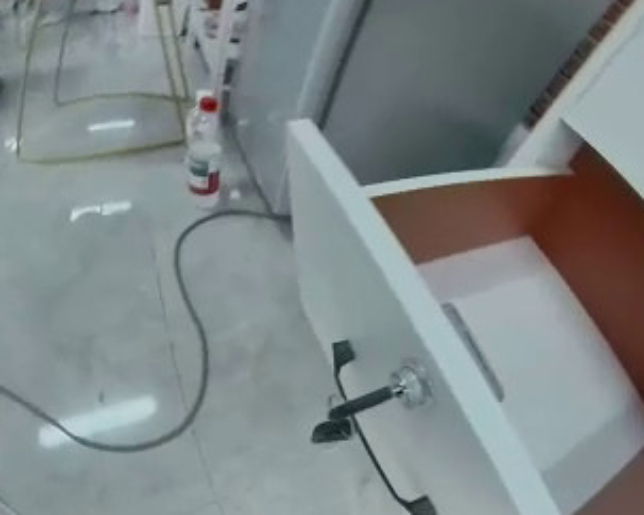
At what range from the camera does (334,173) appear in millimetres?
152

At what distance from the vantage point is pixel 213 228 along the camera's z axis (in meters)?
0.695

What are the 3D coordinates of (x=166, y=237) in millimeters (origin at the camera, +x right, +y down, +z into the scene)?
(-310, -52, 650)

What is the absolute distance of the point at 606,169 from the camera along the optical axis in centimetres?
24.3

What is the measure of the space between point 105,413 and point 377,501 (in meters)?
0.422

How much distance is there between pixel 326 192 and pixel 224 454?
0.398 meters

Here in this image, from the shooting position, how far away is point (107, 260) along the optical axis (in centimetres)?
58.1

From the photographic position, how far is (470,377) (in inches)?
3.52

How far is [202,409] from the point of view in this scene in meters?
0.424

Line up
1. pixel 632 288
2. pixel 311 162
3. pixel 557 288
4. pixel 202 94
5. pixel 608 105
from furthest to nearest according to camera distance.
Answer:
pixel 202 94
pixel 557 288
pixel 632 288
pixel 608 105
pixel 311 162

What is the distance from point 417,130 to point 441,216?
0.479 metres

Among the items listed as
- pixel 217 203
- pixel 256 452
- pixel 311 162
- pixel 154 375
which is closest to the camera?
pixel 311 162

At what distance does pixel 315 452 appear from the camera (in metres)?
0.408

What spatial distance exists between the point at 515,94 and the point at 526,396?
2.353ft

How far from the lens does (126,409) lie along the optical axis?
1.308 feet

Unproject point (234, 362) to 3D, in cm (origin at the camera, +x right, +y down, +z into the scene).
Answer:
(-14.3, 16.0, 49.0)

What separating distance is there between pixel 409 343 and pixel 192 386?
436mm

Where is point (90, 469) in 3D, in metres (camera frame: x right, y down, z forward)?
(-0.327, 0.251, 0.327)

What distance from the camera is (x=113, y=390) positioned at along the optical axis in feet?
1.360

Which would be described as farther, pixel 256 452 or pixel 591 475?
pixel 256 452

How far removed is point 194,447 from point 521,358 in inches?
16.82

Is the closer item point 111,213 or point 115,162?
point 111,213

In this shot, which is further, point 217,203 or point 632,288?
point 217,203
